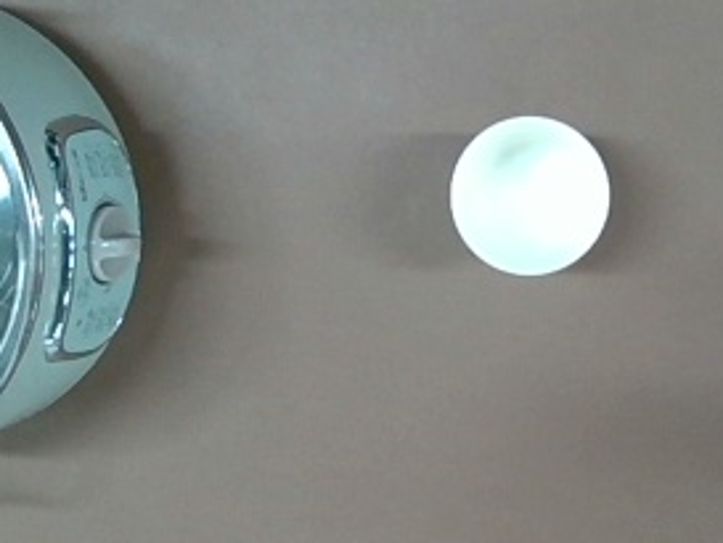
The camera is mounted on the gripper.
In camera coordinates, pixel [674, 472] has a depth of 58.1 centimetres.
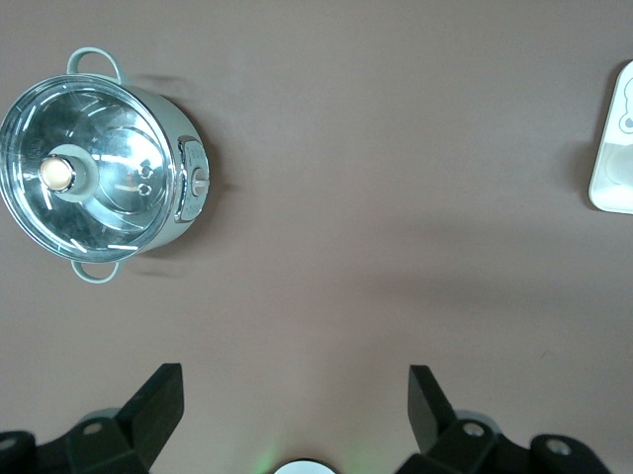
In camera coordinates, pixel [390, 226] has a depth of 61.6 centimetres.
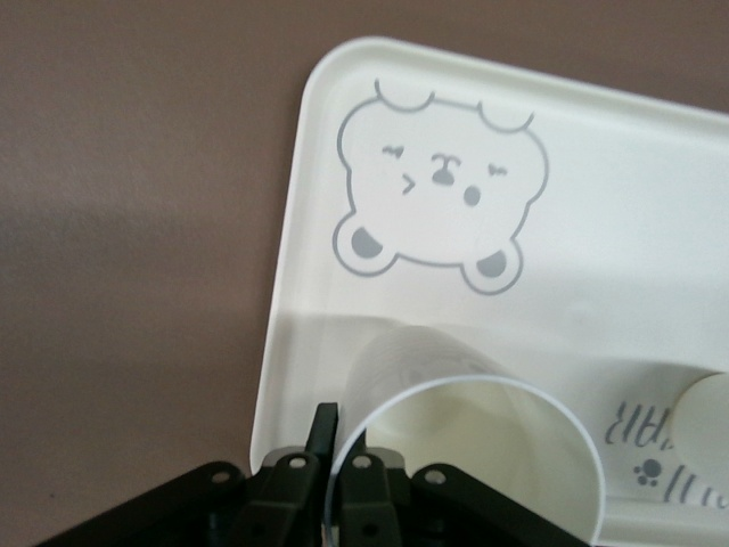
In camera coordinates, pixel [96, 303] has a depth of 19.8 centimetres.
